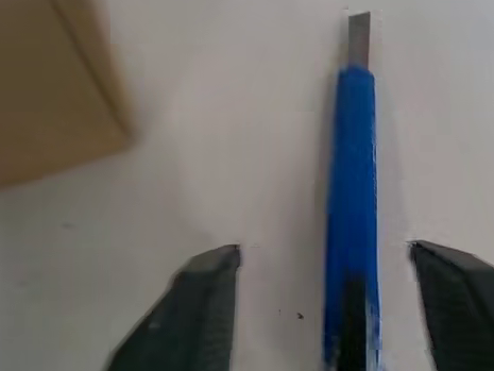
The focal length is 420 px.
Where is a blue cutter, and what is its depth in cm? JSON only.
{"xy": [354, 209], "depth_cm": 12.6}
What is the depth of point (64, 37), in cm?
9.2
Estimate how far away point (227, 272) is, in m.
0.089
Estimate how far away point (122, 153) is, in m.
0.147
